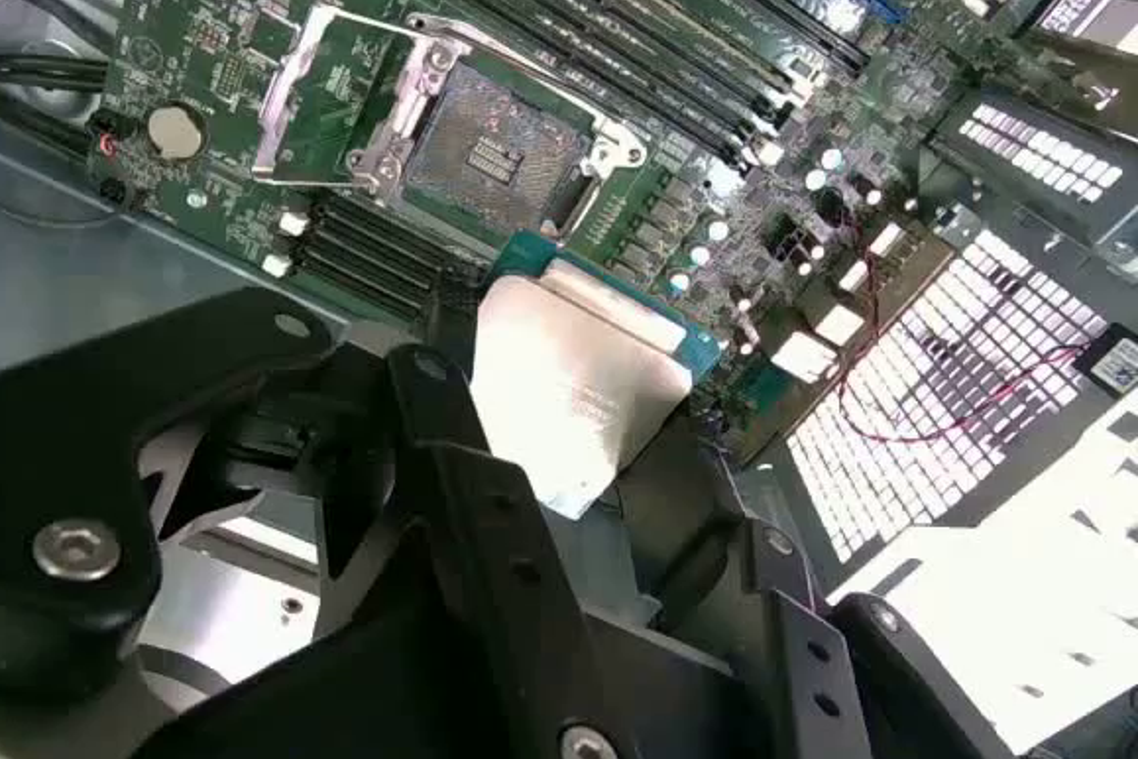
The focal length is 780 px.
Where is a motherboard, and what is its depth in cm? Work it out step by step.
Location: (708, 126)
Edges: (113, 198), (916, 198)
Span in pixels = 916 - 113 = 803 px
Real span ≈ 32.3 cm
Depth = focal length × real span / span in pixels = 780 × 32.3 / 803 = 31.4 cm
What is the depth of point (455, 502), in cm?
8.3
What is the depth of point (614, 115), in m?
0.296
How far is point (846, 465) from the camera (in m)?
0.297
